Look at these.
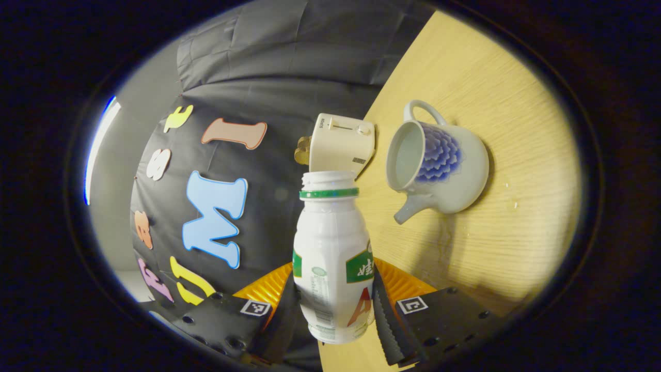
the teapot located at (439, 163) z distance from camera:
9 cm
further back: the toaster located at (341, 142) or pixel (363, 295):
the toaster located at (341, 142)
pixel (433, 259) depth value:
14 cm
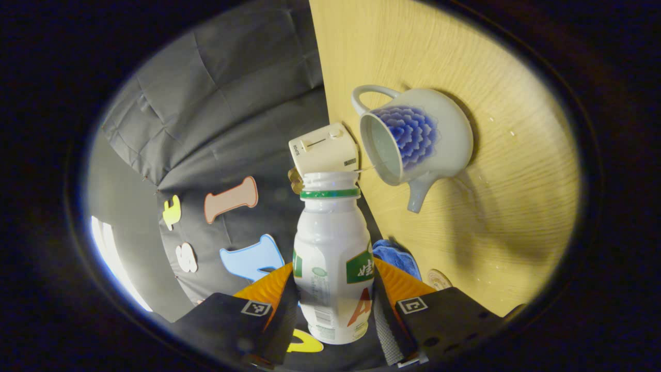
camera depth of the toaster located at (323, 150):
40 cm
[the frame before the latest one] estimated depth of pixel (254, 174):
57 cm
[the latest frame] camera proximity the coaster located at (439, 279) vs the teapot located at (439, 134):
the teapot
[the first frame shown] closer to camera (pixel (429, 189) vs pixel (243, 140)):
pixel (429, 189)
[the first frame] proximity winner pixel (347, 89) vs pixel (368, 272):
pixel (368, 272)
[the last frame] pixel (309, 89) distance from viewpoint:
62 cm
